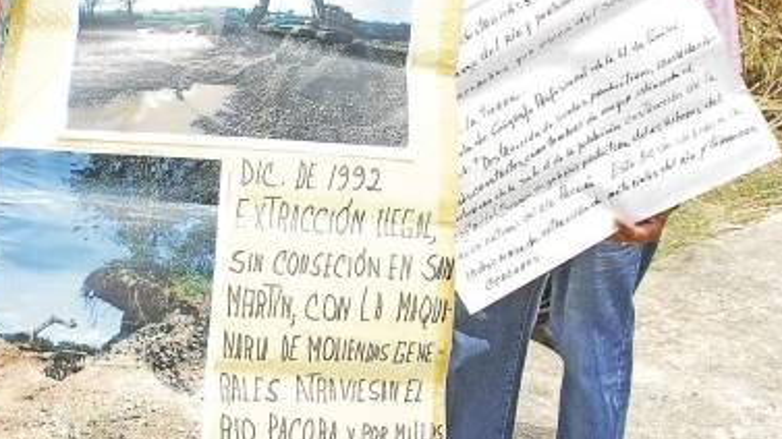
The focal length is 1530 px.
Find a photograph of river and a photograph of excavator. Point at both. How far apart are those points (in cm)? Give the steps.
Photograph of river: pixel (96, 319), depth ≈ 161.2 cm
Photograph of excavator: pixel (249, 44), depth ≈ 165.2 cm
Offset in the image plane ≈ 33.6 cm
Depth offset = 165.2 - 161.2 = 4.0 cm
Straight-line distance = √(offset in the image plane² + depth offset²) = √(33.6² + 4.0²) = 33.8 cm
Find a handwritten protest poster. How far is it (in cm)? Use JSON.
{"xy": [225, 237], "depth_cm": 160.2}
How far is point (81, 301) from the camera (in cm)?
161.0
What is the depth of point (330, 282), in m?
1.608
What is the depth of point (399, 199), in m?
1.610
